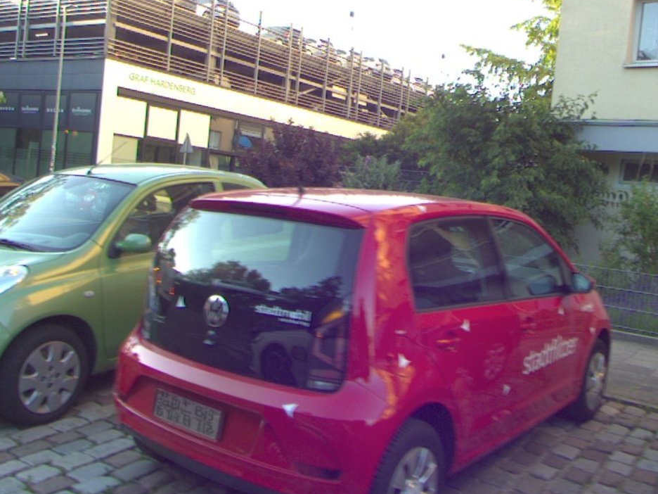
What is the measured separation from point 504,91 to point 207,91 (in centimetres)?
2211

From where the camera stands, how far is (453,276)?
3.27 metres

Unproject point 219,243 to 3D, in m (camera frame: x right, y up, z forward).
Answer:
(-0.49, 0.02, 3.13)

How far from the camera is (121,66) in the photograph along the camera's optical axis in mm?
28043

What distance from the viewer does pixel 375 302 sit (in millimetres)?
2737

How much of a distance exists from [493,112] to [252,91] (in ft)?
78.0

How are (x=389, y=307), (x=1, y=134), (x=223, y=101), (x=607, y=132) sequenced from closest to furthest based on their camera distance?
(x=389, y=307), (x=607, y=132), (x=223, y=101), (x=1, y=134)

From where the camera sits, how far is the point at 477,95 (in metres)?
11.8

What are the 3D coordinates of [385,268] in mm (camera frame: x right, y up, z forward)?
(231, -83, 2814)

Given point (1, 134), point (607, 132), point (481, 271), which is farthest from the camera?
point (1, 134)

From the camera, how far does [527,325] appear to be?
3.65 meters

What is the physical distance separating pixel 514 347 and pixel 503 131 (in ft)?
26.8

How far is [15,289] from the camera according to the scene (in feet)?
13.3

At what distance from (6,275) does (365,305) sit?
244cm

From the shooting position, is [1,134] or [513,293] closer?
[513,293]

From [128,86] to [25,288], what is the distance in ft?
85.2

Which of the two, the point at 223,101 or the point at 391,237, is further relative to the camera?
the point at 223,101

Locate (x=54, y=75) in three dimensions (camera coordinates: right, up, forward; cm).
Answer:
(-1146, 690, 2936)

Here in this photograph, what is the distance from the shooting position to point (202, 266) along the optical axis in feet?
10.6

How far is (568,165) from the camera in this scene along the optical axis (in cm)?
1118

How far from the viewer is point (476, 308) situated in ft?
10.7

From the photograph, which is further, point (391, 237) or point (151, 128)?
point (151, 128)

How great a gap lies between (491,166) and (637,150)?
7.90 ft
